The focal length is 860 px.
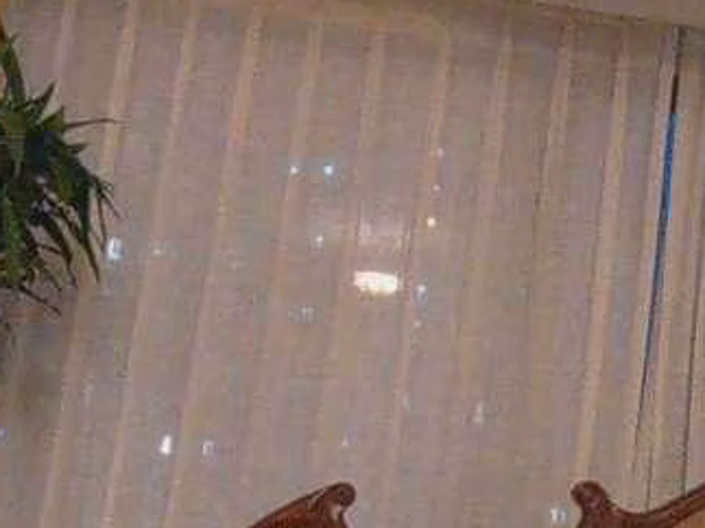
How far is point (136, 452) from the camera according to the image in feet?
8.204

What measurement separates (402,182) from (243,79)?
0.583 metres

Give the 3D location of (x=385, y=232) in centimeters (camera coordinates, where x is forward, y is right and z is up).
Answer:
(263.7, 9.8, 9.1)

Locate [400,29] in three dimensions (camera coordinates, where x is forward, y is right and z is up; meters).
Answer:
(2.765, 0.148, 0.719)

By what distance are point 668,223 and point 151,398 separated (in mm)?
1672

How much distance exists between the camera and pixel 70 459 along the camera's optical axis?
2.490 m

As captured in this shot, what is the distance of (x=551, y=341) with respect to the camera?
8.476 feet

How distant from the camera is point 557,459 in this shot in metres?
2.523

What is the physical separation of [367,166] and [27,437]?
129.8 cm

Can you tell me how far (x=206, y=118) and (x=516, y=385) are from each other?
48.86 inches

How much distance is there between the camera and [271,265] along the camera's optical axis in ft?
8.577

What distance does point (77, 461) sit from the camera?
2.490 meters

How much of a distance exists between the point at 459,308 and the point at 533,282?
0.241 meters

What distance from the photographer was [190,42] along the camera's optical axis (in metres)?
2.747

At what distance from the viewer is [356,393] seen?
2.546m

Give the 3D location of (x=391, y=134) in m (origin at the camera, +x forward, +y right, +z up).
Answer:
(2.697, 0.120, 0.391)

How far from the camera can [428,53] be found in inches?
108.36

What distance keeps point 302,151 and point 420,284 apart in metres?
0.542
